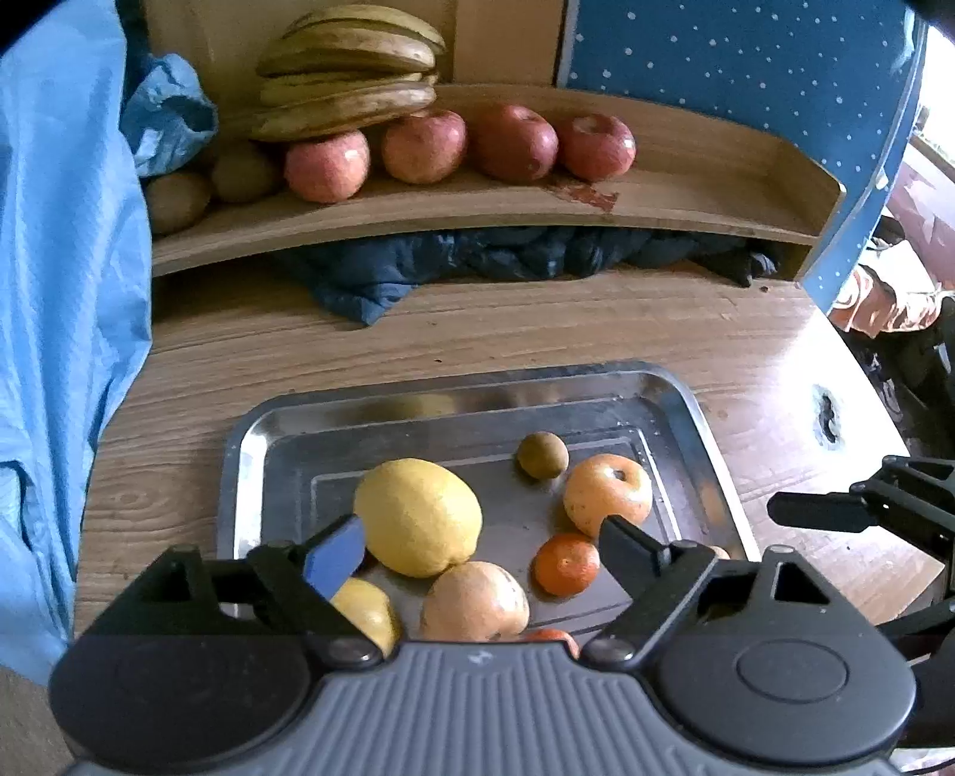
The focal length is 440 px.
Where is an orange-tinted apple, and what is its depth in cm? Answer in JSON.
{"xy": [608, 493], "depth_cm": 21.4}
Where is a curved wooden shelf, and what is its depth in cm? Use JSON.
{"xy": [477, 209], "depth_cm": 29.8}
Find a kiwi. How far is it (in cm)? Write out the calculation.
Location: (542, 455)
Edge pixels: (524, 438), (560, 474)
Span in pixels = √((560 − 524)² + (474 − 438)²) = 51 px
Real span ≈ 3.0 cm
Distance from the camera = focal length × real span ÷ span in pixels = 440 × 3.0 ÷ 51 = 25.9 cm
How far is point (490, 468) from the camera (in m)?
0.26
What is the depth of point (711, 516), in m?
0.24
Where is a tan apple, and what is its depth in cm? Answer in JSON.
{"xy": [474, 600], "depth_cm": 17.5}
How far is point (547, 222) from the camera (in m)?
0.31
